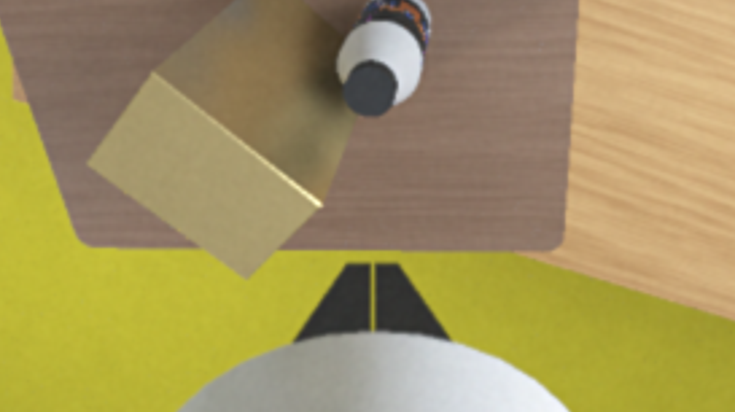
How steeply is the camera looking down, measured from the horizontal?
roughly 58 degrees

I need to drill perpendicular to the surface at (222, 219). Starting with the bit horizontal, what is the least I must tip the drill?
roughly 90 degrees

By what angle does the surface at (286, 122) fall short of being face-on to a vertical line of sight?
roughly 90 degrees

